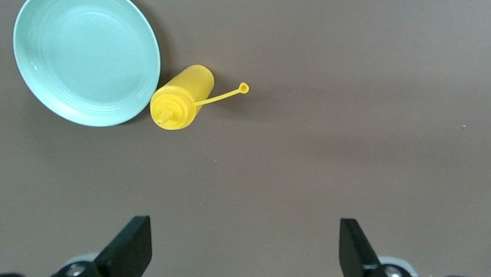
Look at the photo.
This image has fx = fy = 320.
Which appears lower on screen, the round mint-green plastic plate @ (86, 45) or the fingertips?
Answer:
The fingertips.
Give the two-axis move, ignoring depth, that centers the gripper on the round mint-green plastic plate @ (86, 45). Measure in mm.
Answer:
Left 243 mm, then up 113 mm.
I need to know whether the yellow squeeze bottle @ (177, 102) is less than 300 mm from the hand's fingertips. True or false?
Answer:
True.
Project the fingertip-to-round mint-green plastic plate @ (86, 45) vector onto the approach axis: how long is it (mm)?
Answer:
304 mm.
